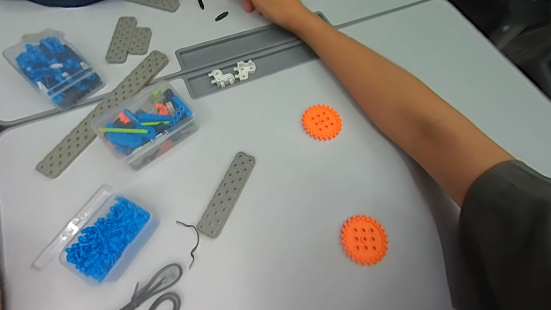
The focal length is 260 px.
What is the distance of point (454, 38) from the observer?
0.49 meters

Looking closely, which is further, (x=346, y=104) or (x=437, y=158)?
(x=346, y=104)

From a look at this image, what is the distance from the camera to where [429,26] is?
0.55m

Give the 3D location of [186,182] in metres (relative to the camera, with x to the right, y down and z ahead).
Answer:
(-0.100, 0.031, 0.294)

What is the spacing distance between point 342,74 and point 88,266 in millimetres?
349

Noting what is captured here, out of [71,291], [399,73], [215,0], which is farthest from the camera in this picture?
[215,0]

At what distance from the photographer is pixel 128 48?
1.195 feet

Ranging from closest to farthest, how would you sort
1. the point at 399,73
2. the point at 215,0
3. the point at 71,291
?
the point at 71,291 → the point at 399,73 → the point at 215,0

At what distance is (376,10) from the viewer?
0.67 meters

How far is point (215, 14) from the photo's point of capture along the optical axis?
1.344 ft

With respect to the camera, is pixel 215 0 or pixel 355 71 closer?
pixel 355 71

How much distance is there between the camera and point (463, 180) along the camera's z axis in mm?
253

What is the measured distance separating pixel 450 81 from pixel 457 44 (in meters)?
0.11

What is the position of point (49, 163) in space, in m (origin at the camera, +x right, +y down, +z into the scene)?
(-0.249, 0.010, 0.288)

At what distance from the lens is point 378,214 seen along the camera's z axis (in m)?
0.30

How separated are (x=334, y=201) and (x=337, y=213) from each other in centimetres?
1.4

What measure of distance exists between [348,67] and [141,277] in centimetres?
33.1

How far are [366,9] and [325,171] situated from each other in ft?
1.91

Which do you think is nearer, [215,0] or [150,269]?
[150,269]

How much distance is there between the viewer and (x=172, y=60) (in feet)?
1.20

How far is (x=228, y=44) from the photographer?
39.1cm

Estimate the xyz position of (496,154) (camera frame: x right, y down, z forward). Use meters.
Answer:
(0.207, 0.000, 0.245)
